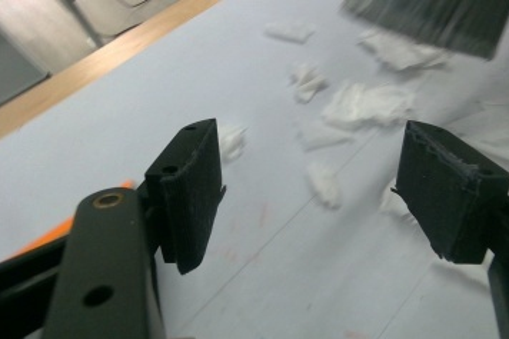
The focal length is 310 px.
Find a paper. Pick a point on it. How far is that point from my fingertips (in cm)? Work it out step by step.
Where the fingertips would meet: at (305, 158), depth ≈ 10.8 cm
Paper: at (399, 53), depth ≈ 29.2 cm
Ahead = object depth − fingertip depth = 29.2 − 10.8 = 18.4 cm
Right of the fingertips ≈ 9.7 cm
Down from the fingertips ≈ -10.7 cm
Distance = √(ahead² + right² + down²) = √(18.4² + 9.7² + (-10.7)²) = 23.4 cm
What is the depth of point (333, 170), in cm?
24.9
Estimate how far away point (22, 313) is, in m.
0.062
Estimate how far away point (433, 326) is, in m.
0.181
